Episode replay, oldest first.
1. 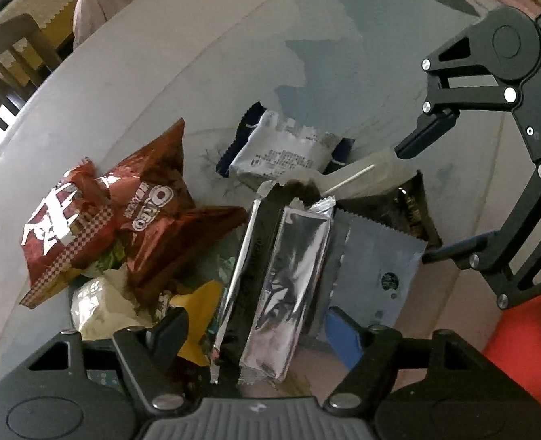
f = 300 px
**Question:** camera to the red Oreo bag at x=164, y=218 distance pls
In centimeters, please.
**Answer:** 16.6cm.

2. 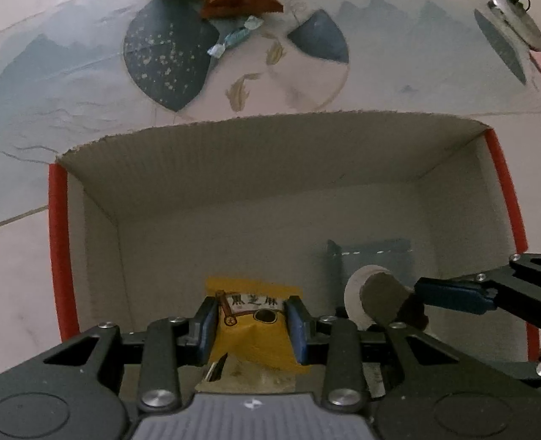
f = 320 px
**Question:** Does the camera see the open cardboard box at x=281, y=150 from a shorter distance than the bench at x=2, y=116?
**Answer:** Yes.

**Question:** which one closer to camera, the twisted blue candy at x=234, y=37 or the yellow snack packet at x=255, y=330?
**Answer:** The yellow snack packet.

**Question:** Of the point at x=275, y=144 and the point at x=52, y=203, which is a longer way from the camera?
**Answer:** The point at x=275, y=144.

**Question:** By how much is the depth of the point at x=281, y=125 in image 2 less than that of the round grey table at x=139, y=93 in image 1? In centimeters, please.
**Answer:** 9.5cm.

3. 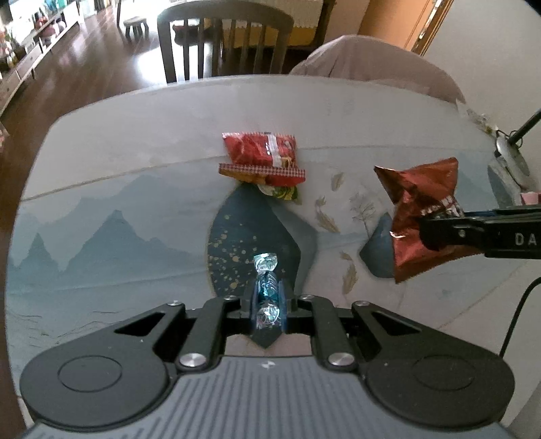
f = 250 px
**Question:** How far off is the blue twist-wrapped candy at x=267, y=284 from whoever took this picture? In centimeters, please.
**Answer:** 14.0cm.

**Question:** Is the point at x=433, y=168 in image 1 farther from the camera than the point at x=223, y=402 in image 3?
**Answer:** Yes.

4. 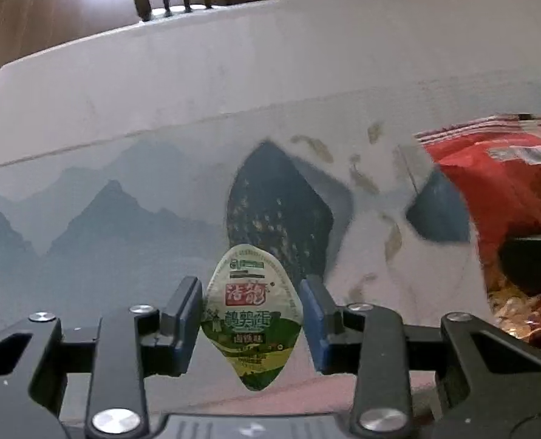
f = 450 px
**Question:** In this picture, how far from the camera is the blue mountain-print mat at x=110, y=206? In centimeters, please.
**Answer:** 44.1cm.

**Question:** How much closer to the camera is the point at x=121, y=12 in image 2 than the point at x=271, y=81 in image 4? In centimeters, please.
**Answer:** 23.2cm.

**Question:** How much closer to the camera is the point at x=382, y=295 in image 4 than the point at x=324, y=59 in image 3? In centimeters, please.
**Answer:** 18.1cm.

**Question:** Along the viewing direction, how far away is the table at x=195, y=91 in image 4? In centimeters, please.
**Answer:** 50.8cm.

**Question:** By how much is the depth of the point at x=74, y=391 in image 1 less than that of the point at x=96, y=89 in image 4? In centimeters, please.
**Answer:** 45.8cm.

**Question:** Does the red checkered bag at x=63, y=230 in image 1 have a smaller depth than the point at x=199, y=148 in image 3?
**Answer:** Yes.

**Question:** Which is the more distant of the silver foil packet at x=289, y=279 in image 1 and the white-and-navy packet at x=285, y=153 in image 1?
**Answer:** The white-and-navy packet.

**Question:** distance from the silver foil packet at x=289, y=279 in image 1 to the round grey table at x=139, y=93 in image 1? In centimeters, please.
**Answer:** 22.5cm.

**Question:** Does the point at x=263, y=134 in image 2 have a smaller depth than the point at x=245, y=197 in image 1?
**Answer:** Yes.

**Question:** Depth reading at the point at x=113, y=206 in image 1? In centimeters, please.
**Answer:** 17.1cm.

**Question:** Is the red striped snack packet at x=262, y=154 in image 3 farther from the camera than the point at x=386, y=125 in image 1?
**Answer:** Yes.

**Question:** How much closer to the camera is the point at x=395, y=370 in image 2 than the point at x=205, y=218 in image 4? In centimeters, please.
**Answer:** 36.3cm.

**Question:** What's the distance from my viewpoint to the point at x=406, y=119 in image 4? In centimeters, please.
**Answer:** 49.5cm.

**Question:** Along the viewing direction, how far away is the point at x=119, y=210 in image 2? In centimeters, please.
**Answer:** 20.7cm.

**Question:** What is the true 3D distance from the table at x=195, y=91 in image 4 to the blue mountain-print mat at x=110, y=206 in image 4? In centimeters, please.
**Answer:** 16.9cm.

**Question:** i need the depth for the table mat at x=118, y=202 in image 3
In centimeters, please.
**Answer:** 27.6cm.

